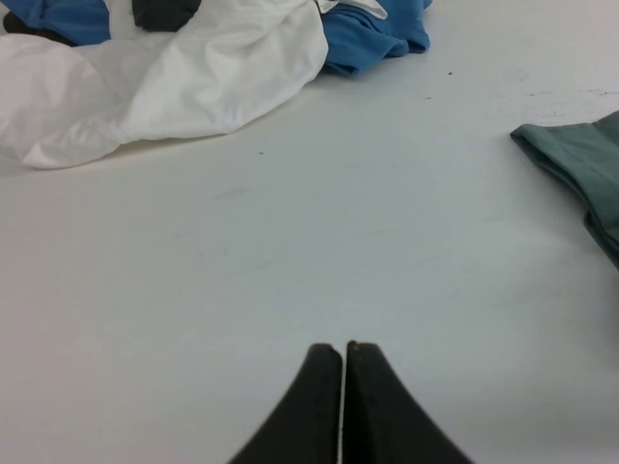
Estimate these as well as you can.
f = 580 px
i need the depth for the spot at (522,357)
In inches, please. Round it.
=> 10 in
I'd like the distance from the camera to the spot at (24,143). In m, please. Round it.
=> 0.41 m
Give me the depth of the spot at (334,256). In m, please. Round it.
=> 0.31 m
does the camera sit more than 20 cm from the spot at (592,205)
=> Yes
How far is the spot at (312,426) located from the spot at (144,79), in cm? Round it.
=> 37 cm
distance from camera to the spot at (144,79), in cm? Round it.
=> 41 cm
